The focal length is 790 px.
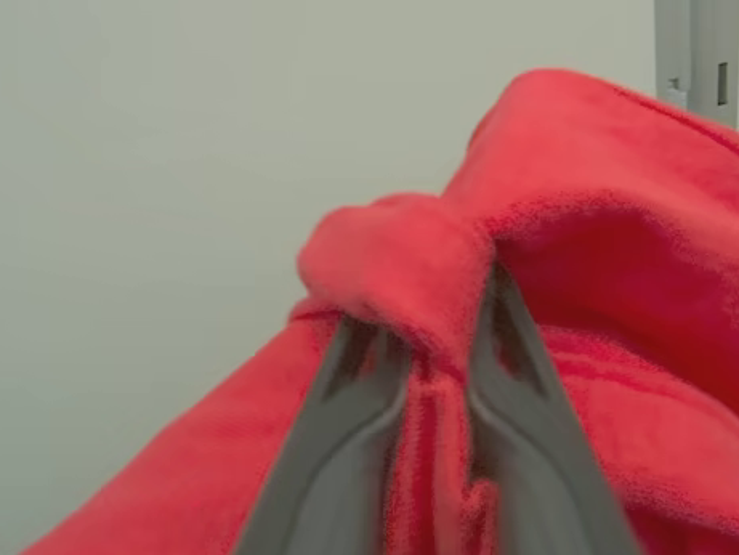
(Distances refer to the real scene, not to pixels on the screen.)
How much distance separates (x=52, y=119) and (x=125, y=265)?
0.379 ft

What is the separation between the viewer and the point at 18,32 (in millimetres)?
496

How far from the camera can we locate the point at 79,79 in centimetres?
51.5

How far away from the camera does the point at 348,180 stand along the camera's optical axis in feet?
1.88

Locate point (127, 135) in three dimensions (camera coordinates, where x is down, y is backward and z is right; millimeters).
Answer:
(-97, -537, -164)

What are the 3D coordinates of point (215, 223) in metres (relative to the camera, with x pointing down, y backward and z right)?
(-0.040, -0.575, -0.111)

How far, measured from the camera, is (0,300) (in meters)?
0.58

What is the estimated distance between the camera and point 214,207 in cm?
56.9

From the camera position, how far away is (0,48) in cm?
49.9

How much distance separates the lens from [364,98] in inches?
21.59

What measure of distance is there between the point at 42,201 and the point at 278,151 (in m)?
0.17

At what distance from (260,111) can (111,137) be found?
0.10 m

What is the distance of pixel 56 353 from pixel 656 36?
0.50m

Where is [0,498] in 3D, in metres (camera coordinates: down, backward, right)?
(0.178, -0.655, -0.299)

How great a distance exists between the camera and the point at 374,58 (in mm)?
536

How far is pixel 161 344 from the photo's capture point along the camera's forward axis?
0.61 metres

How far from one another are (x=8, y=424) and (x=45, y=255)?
15.0 centimetres
